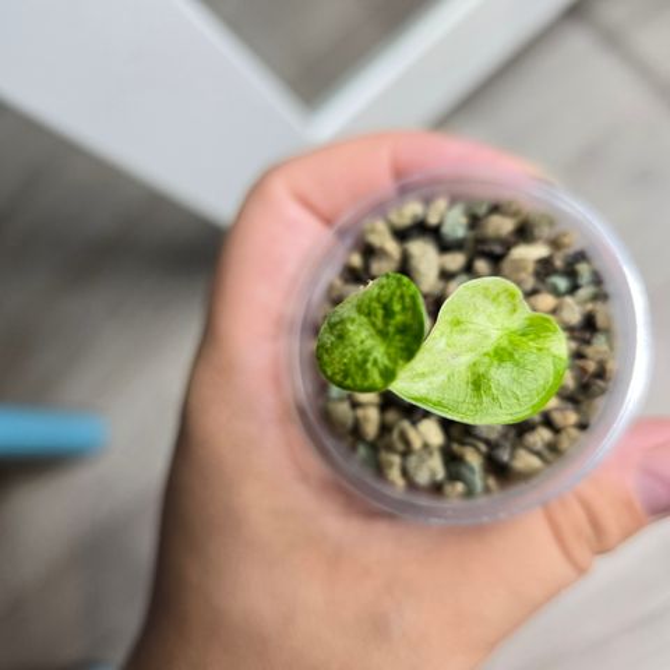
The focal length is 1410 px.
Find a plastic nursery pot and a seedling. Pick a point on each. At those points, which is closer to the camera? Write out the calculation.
Plastic nursery pot: at (621, 346), depth ≈ 28.8 cm
Seedling: at (454, 352), depth ≈ 23.4 cm
Comparison: 23.4 < 28.8
Closer to the camera: seedling
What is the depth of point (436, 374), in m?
0.233
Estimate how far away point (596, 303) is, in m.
0.287
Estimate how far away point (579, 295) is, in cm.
28.7
